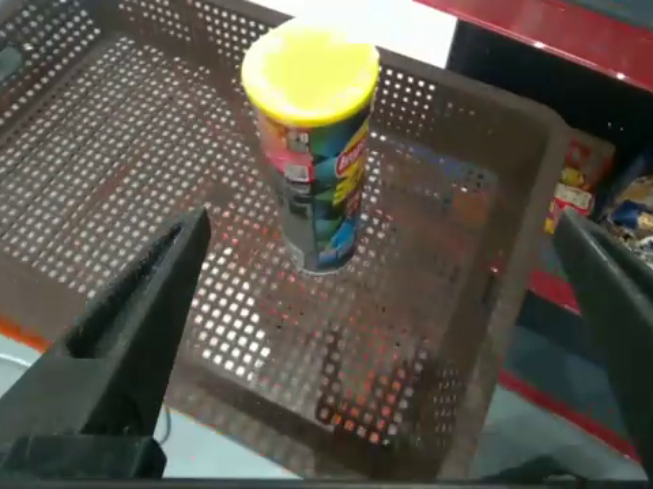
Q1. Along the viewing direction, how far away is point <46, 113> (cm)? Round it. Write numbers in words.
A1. forty-nine centimetres

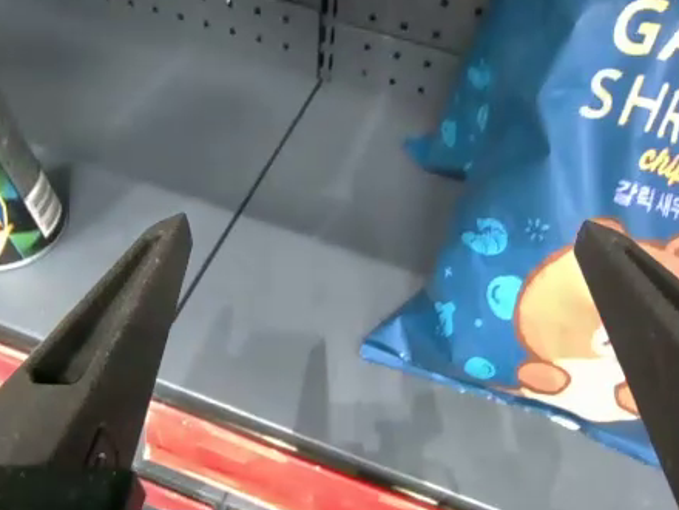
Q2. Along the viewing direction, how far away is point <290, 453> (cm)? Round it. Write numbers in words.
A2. twenty-six centimetres

